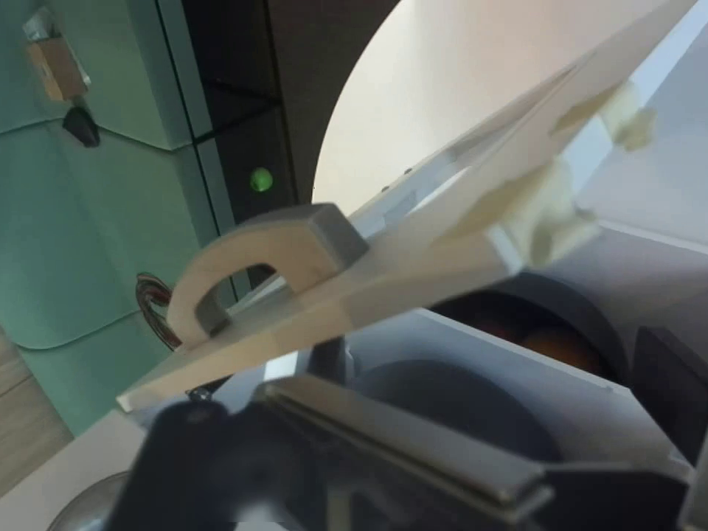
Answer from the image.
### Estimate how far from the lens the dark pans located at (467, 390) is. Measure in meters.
Estimated at 0.293 meters.

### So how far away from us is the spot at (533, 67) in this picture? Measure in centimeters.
The camera is 41.7 centimeters from the spot at (533, 67).

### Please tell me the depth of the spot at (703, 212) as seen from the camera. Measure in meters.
I'd say 0.390 meters.

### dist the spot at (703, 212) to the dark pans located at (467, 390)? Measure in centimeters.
Best guess: 24.7 centimeters.

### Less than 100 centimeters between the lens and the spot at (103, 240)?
no

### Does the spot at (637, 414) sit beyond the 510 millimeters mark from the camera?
no

